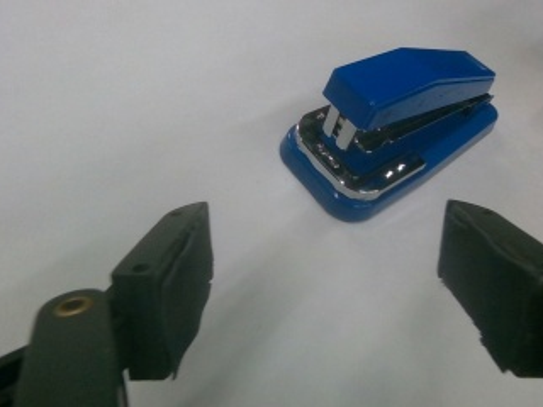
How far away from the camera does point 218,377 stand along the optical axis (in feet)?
0.395

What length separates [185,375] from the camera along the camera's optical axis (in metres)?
0.119

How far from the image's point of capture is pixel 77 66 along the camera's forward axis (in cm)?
19.0

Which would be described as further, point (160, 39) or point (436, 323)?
point (160, 39)

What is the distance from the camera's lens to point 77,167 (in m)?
0.156

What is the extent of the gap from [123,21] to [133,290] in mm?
202

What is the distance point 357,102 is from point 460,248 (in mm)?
69

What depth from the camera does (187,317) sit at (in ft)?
0.262

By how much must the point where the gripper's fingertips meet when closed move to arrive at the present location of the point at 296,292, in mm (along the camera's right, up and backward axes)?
(-6, -27, -28)

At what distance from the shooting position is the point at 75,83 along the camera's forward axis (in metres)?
0.183

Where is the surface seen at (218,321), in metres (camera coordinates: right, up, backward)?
(-0.019, -0.041, -0.130)

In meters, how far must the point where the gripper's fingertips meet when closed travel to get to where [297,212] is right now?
0.049

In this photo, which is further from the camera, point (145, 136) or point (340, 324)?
point (145, 136)

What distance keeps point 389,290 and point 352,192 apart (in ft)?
0.142

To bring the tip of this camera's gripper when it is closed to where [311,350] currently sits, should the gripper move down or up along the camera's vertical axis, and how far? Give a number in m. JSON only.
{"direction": "down", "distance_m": 0.044}

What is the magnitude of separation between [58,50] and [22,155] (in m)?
0.071

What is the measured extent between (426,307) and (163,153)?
130 mm

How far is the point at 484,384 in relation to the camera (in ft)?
0.432

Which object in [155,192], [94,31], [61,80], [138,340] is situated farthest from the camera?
[94,31]

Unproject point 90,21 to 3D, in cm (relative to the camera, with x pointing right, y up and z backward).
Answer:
(-10.1, 10.3, -21.1)

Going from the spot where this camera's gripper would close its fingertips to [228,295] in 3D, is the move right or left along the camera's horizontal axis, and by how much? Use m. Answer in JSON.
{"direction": "left", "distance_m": 0.031}

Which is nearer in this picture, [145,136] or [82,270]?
[82,270]

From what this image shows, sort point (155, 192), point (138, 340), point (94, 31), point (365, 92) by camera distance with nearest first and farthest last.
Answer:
point (138, 340), point (365, 92), point (155, 192), point (94, 31)

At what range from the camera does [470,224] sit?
0.083 m

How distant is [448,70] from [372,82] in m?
0.049

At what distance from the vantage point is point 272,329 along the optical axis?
5.18 inches

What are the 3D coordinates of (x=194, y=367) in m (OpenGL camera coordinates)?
(-0.025, -0.053, -0.121)
